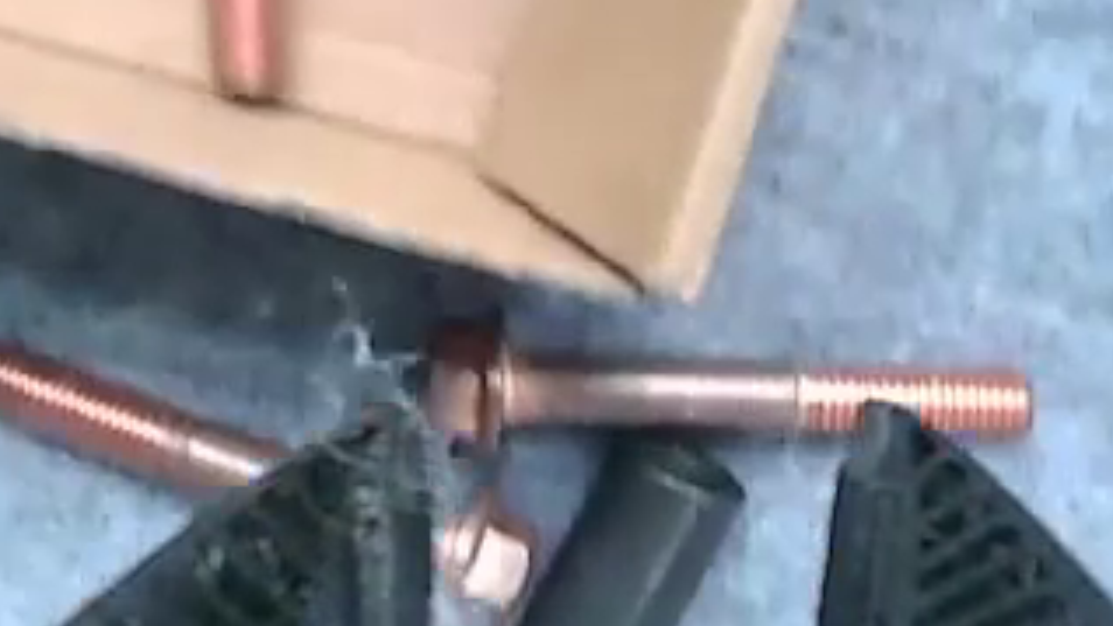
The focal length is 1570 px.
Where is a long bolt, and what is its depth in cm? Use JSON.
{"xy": [484, 386], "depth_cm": 18.5}
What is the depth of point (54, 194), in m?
0.199
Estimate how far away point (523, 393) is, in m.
0.188
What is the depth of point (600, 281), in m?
0.148
